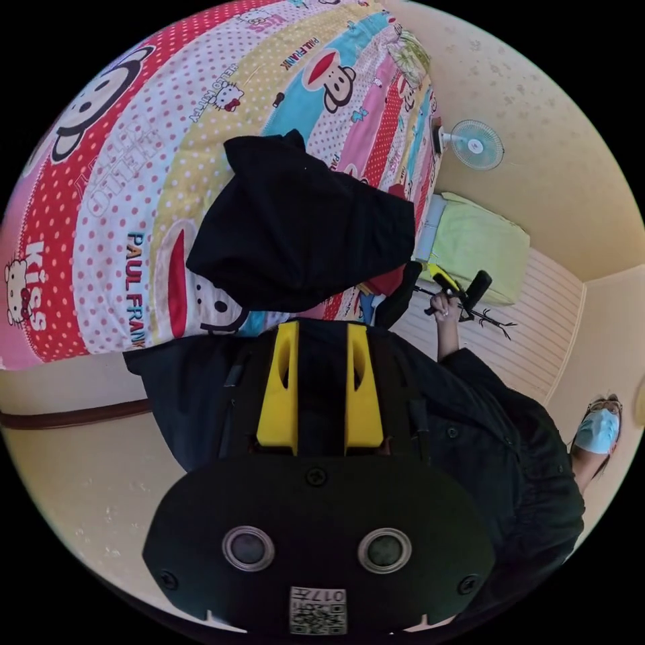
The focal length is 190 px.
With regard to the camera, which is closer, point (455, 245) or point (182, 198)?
point (182, 198)

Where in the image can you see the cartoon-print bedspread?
(121, 201)

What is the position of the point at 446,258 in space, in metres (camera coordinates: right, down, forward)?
(1.228, -0.719, 1.607)

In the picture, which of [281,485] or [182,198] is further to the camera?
[182,198]

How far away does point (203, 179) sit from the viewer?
16.4 centimetres

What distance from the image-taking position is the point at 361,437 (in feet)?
0.205

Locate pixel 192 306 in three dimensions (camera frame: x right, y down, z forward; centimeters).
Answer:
(-18.7, -3.2, 22.6)

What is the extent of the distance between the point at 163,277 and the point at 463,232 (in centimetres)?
222.0

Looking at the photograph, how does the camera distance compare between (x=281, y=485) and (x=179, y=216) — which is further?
(x=179, y=216)

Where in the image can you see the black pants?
(302, 222)

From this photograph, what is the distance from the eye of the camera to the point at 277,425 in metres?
0.065

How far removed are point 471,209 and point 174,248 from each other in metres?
2.315

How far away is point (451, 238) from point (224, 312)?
6.860 ft

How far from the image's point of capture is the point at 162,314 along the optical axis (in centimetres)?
19.5

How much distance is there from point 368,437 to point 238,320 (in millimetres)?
292

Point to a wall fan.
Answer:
[476,144]

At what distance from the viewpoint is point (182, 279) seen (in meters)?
0.203

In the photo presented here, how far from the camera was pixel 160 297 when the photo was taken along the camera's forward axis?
18.5 centimetres

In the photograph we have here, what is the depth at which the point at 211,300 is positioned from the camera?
0.810ft

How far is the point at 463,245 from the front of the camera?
1.477 m
